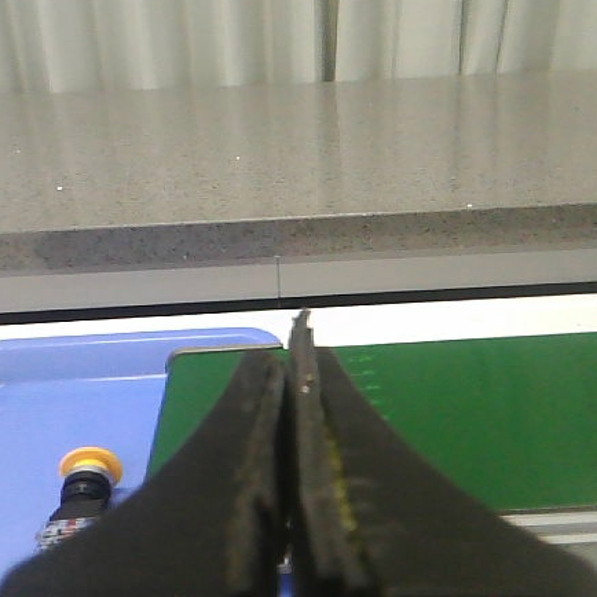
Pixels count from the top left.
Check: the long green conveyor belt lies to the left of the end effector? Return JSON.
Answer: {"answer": false}
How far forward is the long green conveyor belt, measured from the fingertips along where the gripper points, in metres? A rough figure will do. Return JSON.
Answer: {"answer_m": 0.21}
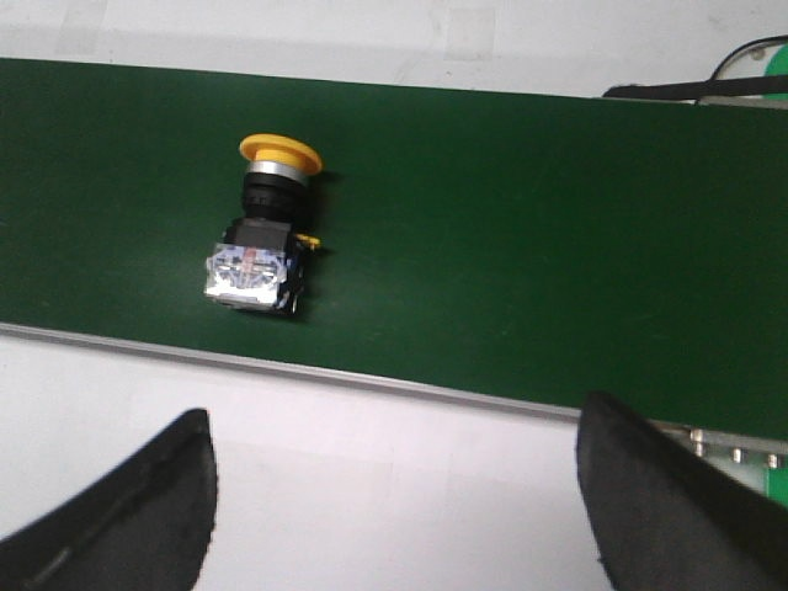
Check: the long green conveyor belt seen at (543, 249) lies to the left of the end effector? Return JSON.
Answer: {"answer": false}
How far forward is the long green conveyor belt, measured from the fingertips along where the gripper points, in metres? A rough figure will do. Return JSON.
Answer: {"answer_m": 0.16}
